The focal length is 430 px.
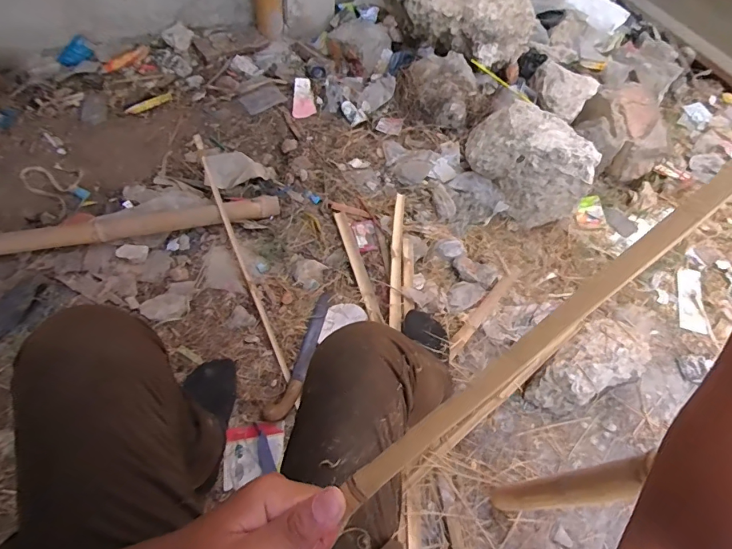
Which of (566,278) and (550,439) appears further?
(566,278)

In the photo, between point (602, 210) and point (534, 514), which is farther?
point (602, 210)

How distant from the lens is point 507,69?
136.2 cm

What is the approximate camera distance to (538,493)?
0.655 metres

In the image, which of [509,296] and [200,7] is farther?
[200,7]

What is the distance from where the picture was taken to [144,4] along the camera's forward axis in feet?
4.213

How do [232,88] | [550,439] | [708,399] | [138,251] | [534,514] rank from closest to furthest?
[708,399] < [534,514] < [550,439] < [138,251] < [232,88]

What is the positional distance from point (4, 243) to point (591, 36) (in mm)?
1846

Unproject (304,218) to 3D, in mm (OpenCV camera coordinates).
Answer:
(-159, -145, 1119)

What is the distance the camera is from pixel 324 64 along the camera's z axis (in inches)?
55.13

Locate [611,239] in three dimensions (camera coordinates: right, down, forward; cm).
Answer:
(69.1, -9.9, 122.0)

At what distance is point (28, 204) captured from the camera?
3.327 ft

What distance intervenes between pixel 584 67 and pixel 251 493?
1.679 metres

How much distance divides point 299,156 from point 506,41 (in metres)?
0.706

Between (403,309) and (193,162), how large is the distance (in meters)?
0.689

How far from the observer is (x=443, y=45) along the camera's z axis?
1357mm

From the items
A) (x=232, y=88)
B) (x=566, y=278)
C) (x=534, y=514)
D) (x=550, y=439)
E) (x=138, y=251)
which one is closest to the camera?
(x=534, y=514)

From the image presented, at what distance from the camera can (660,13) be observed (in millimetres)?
1760

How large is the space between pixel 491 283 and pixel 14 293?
1.056 metres

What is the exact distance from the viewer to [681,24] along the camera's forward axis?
1.746m

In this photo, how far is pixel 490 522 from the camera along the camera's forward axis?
2.690 ft

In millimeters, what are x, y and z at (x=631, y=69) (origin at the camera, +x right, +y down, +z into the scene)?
(868, -669, 1415)

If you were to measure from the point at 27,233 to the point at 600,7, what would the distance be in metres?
1.930
